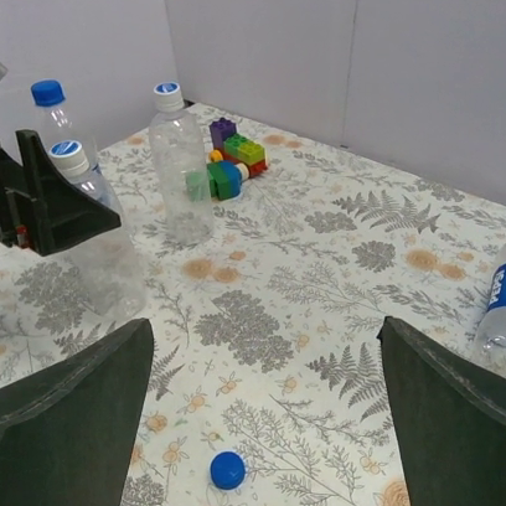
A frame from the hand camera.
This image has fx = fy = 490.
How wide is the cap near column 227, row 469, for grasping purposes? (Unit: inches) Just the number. 1
